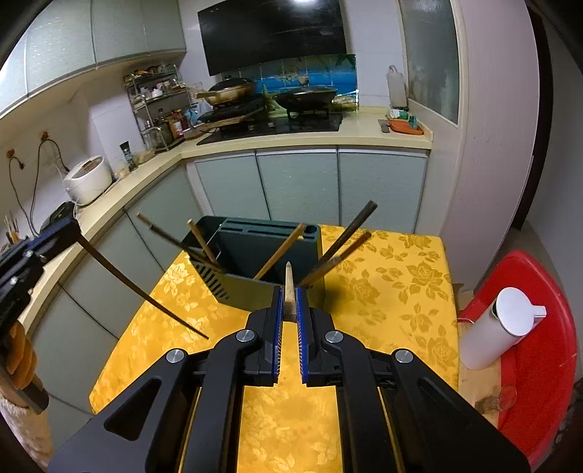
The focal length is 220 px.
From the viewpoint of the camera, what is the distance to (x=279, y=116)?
3.934 feet

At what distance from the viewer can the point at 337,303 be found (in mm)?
391

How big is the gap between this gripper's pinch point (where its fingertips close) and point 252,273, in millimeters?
259

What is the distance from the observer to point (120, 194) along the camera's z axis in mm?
760

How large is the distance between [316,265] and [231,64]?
134.8cm

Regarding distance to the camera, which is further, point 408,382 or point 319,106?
point 319,106

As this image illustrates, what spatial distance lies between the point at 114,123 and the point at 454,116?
1.614 meters

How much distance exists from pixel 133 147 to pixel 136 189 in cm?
54.2

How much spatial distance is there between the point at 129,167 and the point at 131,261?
584mm

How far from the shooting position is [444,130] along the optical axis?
1.808ft

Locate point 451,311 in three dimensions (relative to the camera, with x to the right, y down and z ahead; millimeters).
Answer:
(300, 135, 321)

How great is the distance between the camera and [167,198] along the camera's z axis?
1003 millimetres

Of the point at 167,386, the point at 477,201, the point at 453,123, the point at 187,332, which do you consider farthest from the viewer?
the point at 477,201

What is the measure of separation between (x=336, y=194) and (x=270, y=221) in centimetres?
72.2

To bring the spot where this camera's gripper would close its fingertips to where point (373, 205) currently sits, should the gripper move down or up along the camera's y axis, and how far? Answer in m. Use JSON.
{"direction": "up", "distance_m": 0.073}

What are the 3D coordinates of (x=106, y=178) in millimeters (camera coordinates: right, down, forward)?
(-967, -318, 862)

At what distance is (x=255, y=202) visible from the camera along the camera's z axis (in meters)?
1.139

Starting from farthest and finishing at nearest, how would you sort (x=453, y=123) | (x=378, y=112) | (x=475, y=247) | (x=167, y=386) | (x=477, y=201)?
(x=378, y=112) > (x=475, y=247) > (x=477, y=201) > (x=453, y=123) > (x=167, y=386)

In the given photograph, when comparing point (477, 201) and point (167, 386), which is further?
point (477, 201)

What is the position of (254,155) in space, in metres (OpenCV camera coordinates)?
(-0.157, -0.376, 0.958)

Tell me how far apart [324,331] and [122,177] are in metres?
1.343

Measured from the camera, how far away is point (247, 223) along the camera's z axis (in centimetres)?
34.0

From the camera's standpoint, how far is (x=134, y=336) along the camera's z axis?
14.72 inches

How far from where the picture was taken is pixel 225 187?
1.122m

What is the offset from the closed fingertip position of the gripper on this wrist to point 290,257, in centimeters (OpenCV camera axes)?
(0.0, -0.9, 19.2)

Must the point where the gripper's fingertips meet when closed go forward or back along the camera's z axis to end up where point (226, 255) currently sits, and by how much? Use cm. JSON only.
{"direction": "forward", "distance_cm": 23.0}

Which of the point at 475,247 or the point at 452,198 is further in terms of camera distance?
the point at 475,247
